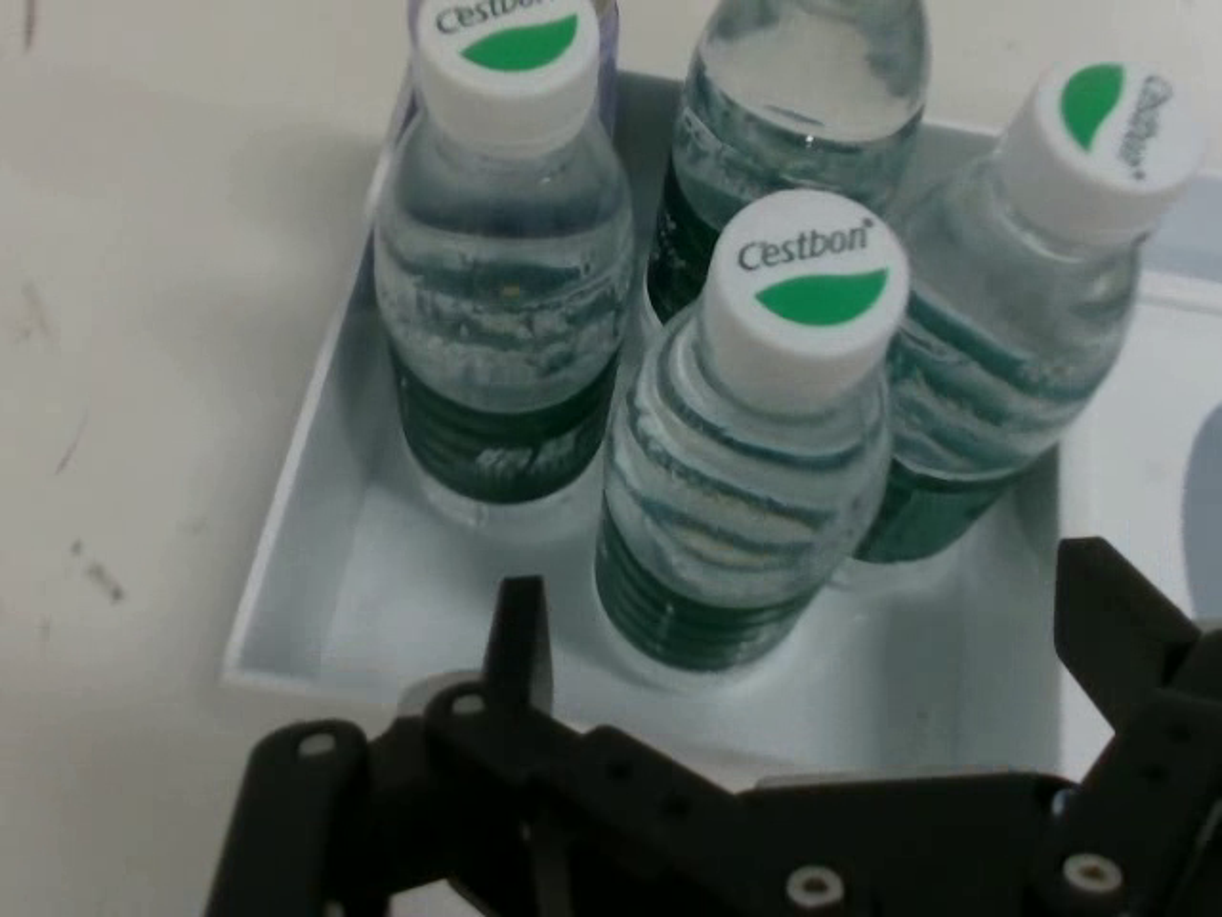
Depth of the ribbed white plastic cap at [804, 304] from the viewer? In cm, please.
18.0

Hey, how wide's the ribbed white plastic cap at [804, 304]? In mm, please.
30

